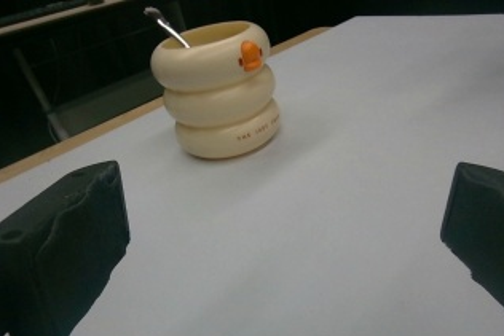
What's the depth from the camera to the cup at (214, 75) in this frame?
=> 263mm.
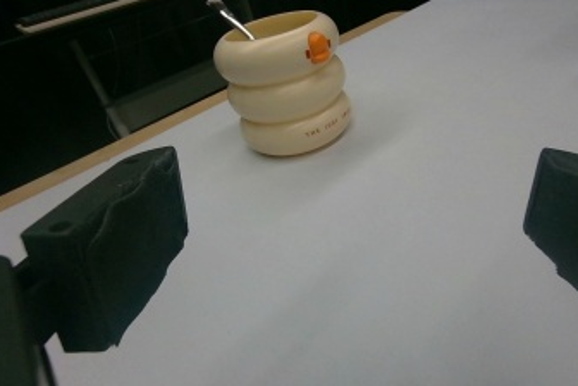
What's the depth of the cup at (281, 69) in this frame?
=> 270mm.
